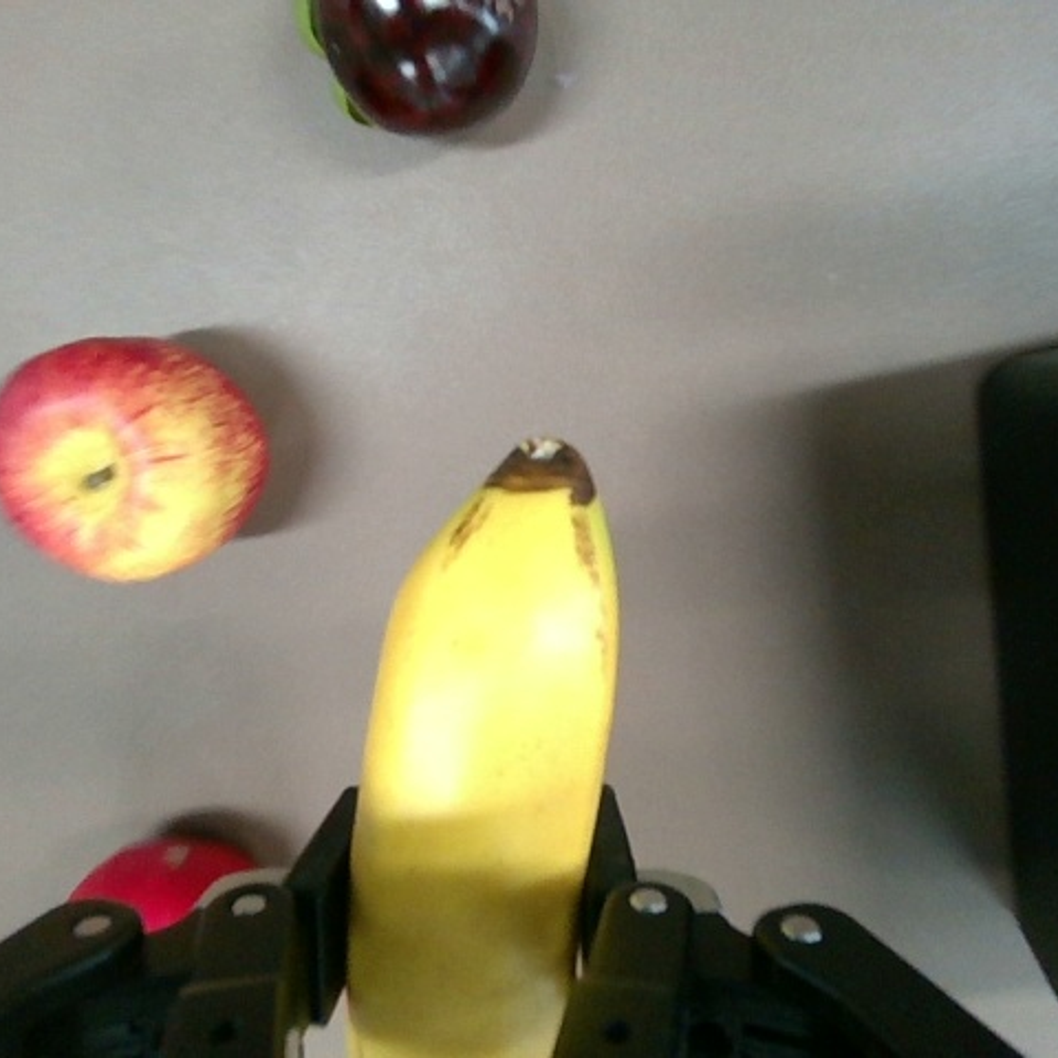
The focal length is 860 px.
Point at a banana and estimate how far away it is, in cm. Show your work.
Location: (499, 666)
Edge pixels: (366, 735), (602, 769)
Size in the image = √((602 - 366)² + (769 - 735)²) = 238 px
True size ≈ 3.5 cm
Depth = focal length × true size / size in the image = 860 × 3.5 / 238 = 12.6 cm
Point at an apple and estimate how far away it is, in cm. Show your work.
Location: (126, 450)
Edge pixels: (126, 338), (126, 580)
Size in the image = 580 - 338 = 242 px
True size ≈ 7.0 cm
Depth = focal length × true size / size in the image = 860 × 7.0 / 242 = 24.9 cm
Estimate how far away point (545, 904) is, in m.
0.124
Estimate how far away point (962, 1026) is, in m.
0.092
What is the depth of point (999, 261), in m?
0.262
